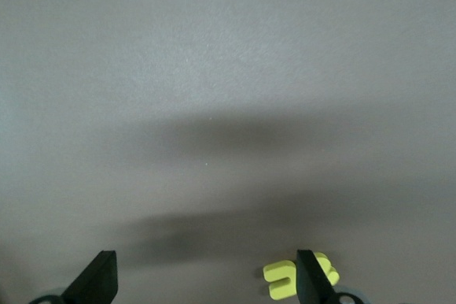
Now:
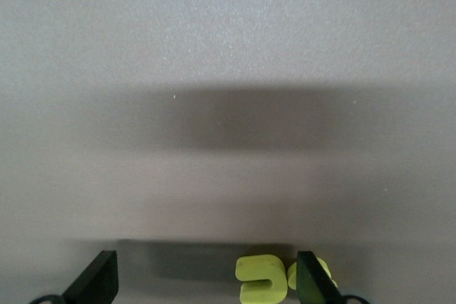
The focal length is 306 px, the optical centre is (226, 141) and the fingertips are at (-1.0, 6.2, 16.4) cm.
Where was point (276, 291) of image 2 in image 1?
[294, 284]
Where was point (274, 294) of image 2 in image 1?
[293, 287]
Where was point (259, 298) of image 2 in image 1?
[283, 291]
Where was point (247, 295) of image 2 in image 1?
[274, 291]
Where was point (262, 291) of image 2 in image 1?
[284, 287]
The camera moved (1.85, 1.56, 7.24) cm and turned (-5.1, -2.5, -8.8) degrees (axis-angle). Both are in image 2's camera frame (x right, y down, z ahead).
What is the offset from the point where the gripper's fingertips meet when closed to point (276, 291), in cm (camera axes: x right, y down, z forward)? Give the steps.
In image 1: (294, 284)
Lens distortion: small
Corrected for the turn = (294, 284) rotated by (5.1, 2.5, 8.8) degrees = (285, 263)
Shift in y = 263 − 291 = -28 px
Pixels from centre = 263 − 141 = 122 px
Depth = (focal length × move down − pixels from centre × move ahead) ÷ shift = (306 × 1.56 − 122 × 7.24) ÷ (-28) = (477.36 − 883.28) ÷ (-28) = -405.92 ÷ (-28) = 14.5 cm
Right of the camera = (x − centre x) × depth ÷ focal length = (276 − 226) × 14.5 ÷ 306 = 2.4 cm
Down from the camera = (y − centre y) × depth ÷ focal length = (291 − 141) × 14.5 ÷ 306 = 7.1 cm
Offset = (right, down, depth) − fingertips = (2.4, 7.1, 14.5) − (-1.0, 6.2, 16.4) = (3.4, 0.9, -1.9) cm
Would closing now pinch that exact spot? maybe
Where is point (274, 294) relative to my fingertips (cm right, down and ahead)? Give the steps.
In image 1: (293, 287)
Lens distortion: small
Corrected for the turn = (293, 287) rotated by (5.1, 2.5, 8.8) degrees = (284, 265)
Shift in y = 265 − 294 = -29 px
Pixels from centre = 265 − 141 = 124 px
Depth = (focal length × move down − pixels from centre × move ahead) ÷ shift = (306 × 1.56 − 124 × 7.24) ÷ (-29) = (477.36 − 897.76) ÷ (-29) = -420.4 ÷ (-29) = 14.5 cm
Right of the camera = (x − centre x) × depth ÷ focal length = (274 − 226) × 14.5 ÷ 306 = 2.3 cm
Down from the camera = (y − centre y) × depth ÷ focal length = (294 − 141) × 14.5 ÷ 306 = 7.2 cm
Offset = (right, down, depth) − fingertips = (2.3, 7.2, 14.5) − (-1.0, 6.2, 16.4) = (3.3, 1.0, -1.9) cm
Would closing now pinch that exact spot? maybe
